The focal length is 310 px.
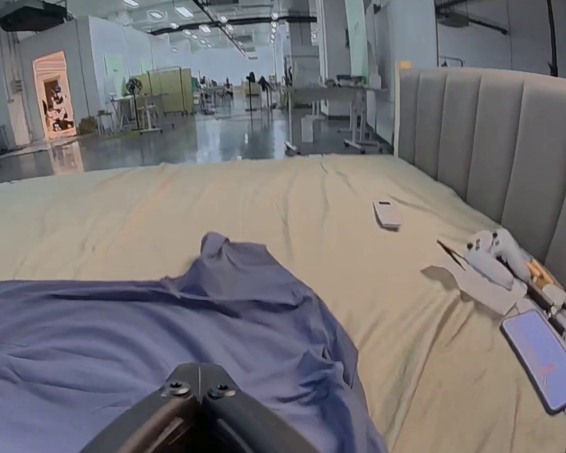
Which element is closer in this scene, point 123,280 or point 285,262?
point 123,280

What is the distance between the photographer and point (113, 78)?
6035 mm

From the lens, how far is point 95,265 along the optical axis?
481mm

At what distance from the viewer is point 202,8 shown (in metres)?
6.205

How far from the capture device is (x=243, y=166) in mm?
1079

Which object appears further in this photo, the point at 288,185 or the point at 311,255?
the point at 288,185

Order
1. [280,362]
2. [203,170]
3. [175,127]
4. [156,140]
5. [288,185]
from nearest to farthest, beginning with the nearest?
[280,362], [288,185], [203,170], [156,140], [175,127]

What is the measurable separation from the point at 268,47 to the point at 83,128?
483.4 cm

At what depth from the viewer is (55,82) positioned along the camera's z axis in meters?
5.488

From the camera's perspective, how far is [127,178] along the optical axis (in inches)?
38.65

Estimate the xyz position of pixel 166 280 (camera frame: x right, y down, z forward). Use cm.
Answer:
(-17.5, 8.2, 44.0)

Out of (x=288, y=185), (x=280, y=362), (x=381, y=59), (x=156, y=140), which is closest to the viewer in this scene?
(x=280, y=362)

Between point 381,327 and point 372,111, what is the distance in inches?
183.70

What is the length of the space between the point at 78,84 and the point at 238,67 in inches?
151.79

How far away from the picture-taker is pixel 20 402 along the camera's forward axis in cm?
21.2

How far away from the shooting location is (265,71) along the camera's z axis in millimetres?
6881

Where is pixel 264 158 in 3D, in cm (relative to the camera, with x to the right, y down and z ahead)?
(-18.3, -73.4, 329.1)

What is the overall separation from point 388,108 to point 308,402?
403.6cm

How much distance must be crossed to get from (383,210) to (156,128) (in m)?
5.610

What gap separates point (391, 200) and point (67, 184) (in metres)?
1.101

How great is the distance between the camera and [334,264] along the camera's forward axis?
52.0 cm

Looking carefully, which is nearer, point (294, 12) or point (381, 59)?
point (381, 59)

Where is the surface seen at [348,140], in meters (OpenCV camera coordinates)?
(0.926, -1.149, 4.096)
